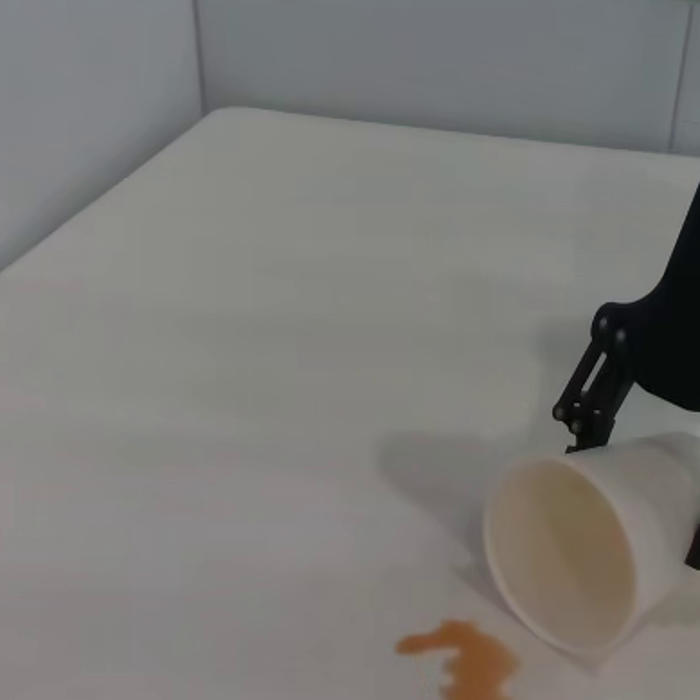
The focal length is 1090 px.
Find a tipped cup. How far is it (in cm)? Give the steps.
Pixel: (583, 547)
Edges: (545, 455), (674, 591)
Apparent size = sqrt((674 - 545)^2 + (591 - 455)^2) = 187 px
Physical size: about 6.6 cm
Distance = focal length * physical size / apparent size = 1090 * 6.6 / 187 = 38.5 cm
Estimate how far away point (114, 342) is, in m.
0.579
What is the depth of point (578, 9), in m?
0.836
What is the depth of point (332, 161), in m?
0.830
